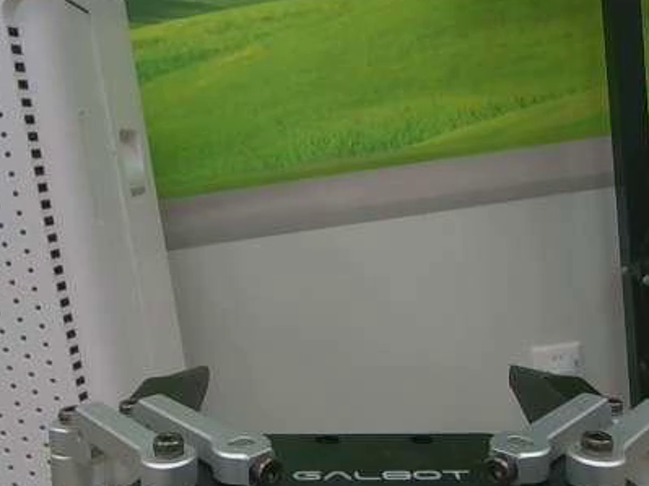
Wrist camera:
How far away from the viewer does point (72, 60) sit? (Unit: inches)
I'd say 21.6 inches.
Depth reading at point (583, 148)? (Unit: inches)
Maybe 41.0 inches.
Tell me the distance from the camera to point (435, 355). (Unit: inches)
I'd estimate 43.3 inches.
Does point (319, 322) fall at a range of less than 30 inches from the camera? True or false?
False.
